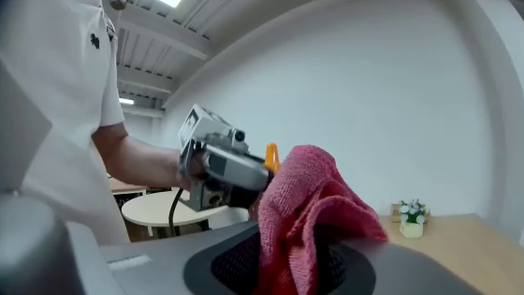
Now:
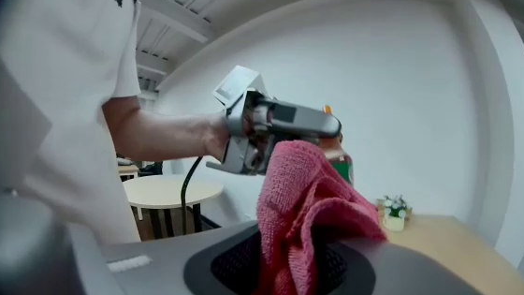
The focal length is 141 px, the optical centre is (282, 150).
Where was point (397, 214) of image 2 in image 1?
[415, 220]
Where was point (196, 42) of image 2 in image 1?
[196, 59]
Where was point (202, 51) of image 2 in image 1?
[203, 67]
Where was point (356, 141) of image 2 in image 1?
[364, 145]
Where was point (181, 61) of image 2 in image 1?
[183, 79]
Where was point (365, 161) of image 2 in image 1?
[375, 165]
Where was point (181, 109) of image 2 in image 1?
hidden
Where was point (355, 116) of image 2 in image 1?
[360, 118]
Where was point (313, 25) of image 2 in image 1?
[308, 31]
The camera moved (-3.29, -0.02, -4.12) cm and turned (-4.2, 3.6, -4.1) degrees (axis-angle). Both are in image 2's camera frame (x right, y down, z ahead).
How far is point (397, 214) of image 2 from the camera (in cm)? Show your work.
In image 1: (415, 220)
Lens distortion: too large to triangulate
Estimated depth ≈ 55.6 cm
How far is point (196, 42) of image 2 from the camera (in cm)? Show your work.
In image 1: (196, 59)
Lens distortion: too large to triangulate
Estimated depth ≈ 188.8 cm
